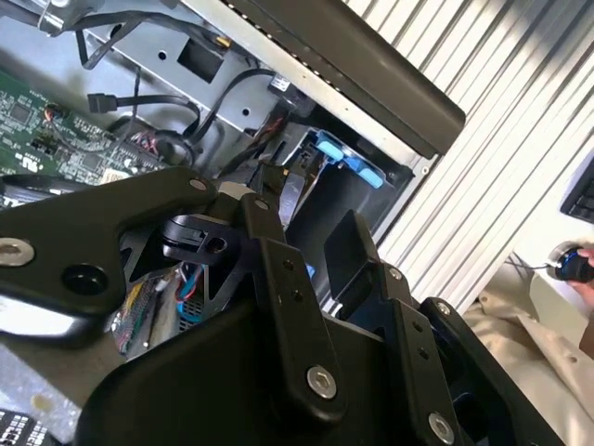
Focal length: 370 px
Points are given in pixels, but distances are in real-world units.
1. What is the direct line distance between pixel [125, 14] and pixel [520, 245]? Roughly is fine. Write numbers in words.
Sixty-five centimetres
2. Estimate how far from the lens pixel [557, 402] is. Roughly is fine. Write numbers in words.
Fifty-eight centimetres
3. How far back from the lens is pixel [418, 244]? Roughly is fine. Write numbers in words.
Forty-four centimetres
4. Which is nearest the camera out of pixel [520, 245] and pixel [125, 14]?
Pixel [125, 14]
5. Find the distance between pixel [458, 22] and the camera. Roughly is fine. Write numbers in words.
Thirty-six centimetres
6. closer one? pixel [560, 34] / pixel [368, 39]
Pixel [368, 39]
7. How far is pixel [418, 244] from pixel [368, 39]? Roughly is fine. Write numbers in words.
Thirty centimetres
